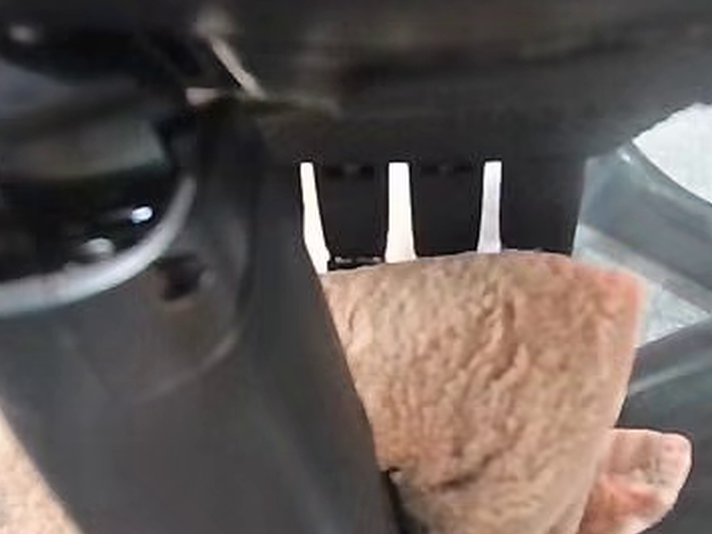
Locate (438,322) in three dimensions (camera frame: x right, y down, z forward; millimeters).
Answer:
(11, 8, 80)

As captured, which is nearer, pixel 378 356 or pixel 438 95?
pixel 438 95

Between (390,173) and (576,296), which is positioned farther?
(390,173)

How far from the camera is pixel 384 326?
83 mm

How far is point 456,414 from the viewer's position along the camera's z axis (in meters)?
0.07

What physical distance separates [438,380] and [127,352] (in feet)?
0.13

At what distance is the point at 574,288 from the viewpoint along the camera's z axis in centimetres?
7.6

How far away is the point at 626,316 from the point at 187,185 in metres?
0.06

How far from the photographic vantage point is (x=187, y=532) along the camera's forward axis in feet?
0.21

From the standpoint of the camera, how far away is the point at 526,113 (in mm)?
64

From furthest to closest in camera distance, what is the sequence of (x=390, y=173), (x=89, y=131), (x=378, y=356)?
(x=390, y=173)
(x=378, y=356)
(x=89, y=131)

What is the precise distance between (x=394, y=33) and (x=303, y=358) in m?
0.03

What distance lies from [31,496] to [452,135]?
0.320ft

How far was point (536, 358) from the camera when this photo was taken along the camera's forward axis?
0.07 m

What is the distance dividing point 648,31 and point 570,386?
1.56 inches

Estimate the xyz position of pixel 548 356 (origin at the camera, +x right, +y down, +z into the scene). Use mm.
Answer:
(24, 11, 74)

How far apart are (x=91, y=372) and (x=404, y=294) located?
43 millimetres

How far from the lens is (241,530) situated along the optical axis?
0.208 ft

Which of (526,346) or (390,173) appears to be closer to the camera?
(526,346)

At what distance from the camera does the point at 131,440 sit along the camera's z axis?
57mm

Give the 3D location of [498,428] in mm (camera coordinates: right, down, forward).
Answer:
(18, 20, 73)

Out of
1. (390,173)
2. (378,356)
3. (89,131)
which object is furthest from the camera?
(390,173)

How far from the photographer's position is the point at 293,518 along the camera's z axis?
6.4 cm
